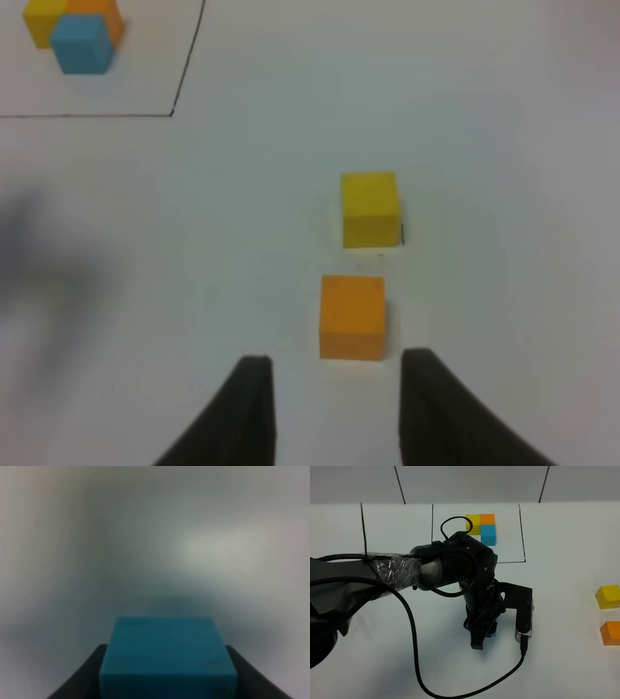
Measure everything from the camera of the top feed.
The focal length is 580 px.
### Please find the distance between the orange cube seen at <354, 315> and the gripper's fingertips. [centimetres] Answer in JSON.
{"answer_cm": 24.3}

